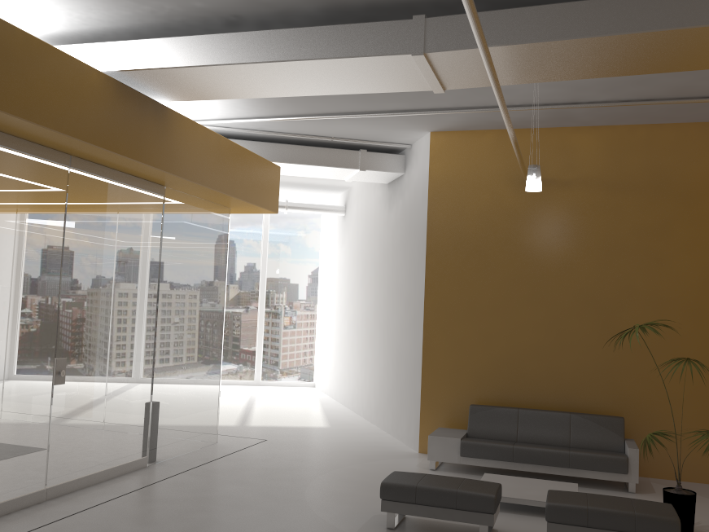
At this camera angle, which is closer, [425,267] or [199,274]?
[199,274]

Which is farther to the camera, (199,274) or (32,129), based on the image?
(199,274)

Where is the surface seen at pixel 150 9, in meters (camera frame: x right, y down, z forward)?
(-1.82, -2.29, 6.37)

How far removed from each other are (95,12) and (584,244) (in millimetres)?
6531

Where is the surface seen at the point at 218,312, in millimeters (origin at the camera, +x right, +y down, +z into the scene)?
(-1880, 641, 9928)

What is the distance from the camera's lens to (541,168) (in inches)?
387

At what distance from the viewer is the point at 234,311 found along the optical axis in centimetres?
1750

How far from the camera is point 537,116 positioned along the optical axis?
9.30 m

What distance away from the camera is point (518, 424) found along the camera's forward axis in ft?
30.3

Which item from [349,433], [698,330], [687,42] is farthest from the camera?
[349,433]

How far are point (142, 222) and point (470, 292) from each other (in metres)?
4.49

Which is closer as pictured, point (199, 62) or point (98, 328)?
point (199, 62)

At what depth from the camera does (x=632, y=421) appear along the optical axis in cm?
927

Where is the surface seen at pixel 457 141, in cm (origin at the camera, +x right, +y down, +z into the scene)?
(144, -175, 1018)

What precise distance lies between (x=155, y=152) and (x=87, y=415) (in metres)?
2.77

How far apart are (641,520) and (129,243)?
565 centimetres

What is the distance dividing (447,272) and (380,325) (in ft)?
8.32

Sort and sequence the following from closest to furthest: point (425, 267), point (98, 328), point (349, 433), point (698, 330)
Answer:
point (98, 328), point (698, 330), point (425, 267), point (349, 433)

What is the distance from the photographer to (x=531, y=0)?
5.93 m

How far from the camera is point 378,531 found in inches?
249

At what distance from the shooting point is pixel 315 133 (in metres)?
10.6

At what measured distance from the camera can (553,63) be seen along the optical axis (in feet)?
19.9

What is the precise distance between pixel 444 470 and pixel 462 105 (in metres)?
4.51
